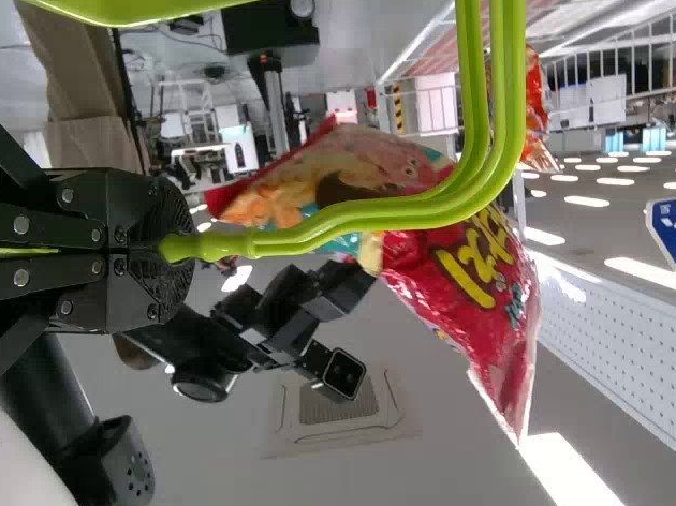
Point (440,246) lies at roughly 9.5 in from the camera.
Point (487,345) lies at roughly 9.3 in from the camera.
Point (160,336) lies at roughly 16.4 in from the camera.
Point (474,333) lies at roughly 9.3 in from the camera.
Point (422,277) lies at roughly 9.4 in from the camera.
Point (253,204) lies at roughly 9.7 in from the camera.
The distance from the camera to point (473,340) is 9.3 in.
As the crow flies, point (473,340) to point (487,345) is 0.4 in.
